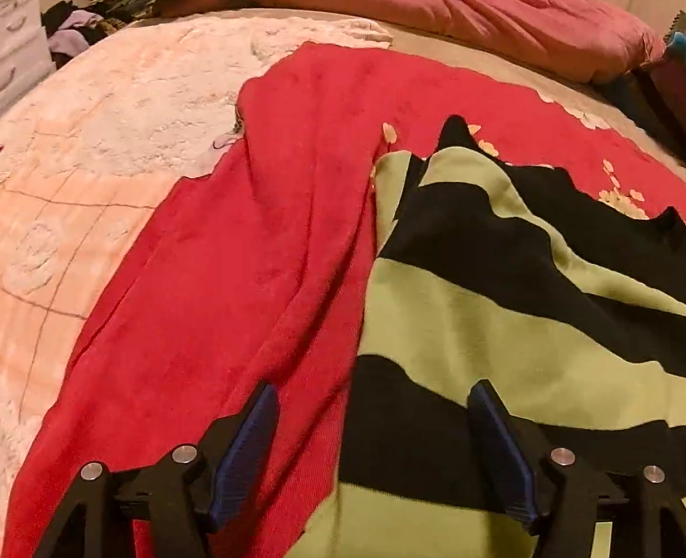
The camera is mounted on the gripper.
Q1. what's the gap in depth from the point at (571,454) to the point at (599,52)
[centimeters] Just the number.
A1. 36.5

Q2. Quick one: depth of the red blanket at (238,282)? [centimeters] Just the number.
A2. 14.7

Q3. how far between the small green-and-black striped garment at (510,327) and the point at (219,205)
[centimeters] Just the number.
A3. 15.3

